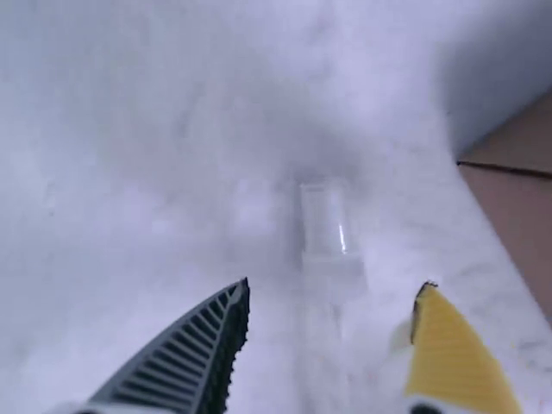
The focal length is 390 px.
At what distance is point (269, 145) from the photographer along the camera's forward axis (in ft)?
0.493

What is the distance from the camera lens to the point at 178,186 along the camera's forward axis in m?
0.149

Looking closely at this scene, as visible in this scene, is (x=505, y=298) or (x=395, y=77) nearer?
(x=395, y=77)

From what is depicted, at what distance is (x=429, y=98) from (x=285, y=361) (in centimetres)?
12.7

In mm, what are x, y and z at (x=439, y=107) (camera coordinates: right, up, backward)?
(65, 40, -156)

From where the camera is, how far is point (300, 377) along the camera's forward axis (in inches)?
6.98

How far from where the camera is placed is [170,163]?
147mm

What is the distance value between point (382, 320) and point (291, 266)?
50 mm

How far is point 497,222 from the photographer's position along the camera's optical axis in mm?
166

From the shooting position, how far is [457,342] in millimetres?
86

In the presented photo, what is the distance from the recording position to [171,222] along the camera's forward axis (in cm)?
15.2

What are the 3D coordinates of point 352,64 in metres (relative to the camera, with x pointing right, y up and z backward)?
(0.028, 0.054, -0.147)

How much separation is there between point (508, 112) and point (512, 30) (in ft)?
0.103

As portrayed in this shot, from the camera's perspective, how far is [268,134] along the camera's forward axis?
149 millimetres

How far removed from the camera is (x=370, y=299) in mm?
173

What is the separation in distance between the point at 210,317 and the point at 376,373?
0.375 feet

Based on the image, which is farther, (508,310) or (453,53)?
(508,310)

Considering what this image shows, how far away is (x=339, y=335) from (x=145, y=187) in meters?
0.105

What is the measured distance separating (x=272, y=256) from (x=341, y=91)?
0.071 m

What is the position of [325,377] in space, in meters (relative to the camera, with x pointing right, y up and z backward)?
(0.022, -0.078, -0.179)
